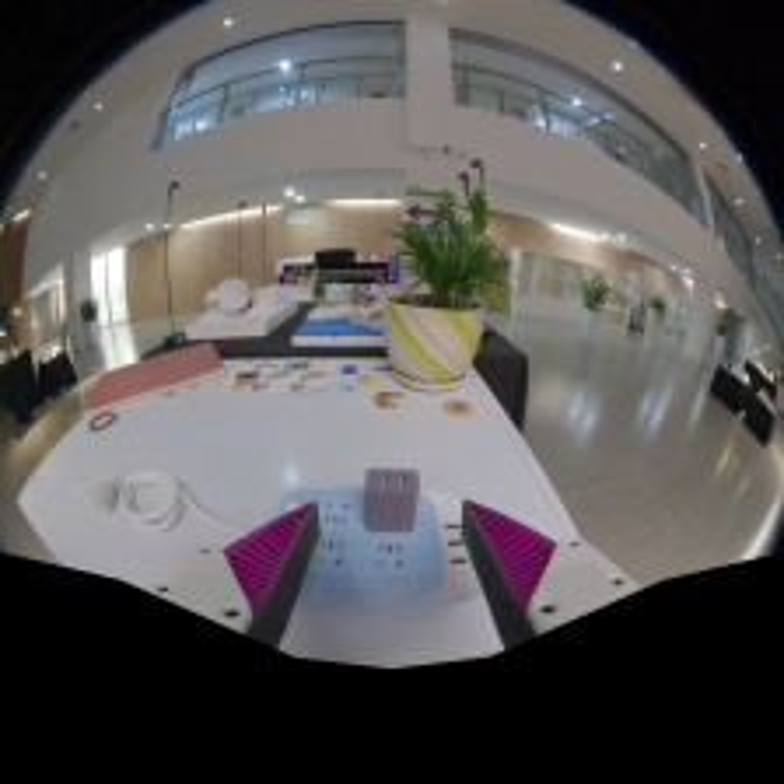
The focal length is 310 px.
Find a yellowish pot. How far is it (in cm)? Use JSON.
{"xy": [439, 330], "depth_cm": 46.1}
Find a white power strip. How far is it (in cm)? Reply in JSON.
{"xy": [383, 558], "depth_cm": 20.0}
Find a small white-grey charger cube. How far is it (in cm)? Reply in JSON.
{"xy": [393, 495], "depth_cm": 20.8}
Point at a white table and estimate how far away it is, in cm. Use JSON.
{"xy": [264, 439], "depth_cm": 38.6}
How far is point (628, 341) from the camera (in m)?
4.70
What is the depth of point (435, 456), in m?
0.37
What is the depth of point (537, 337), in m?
4.15
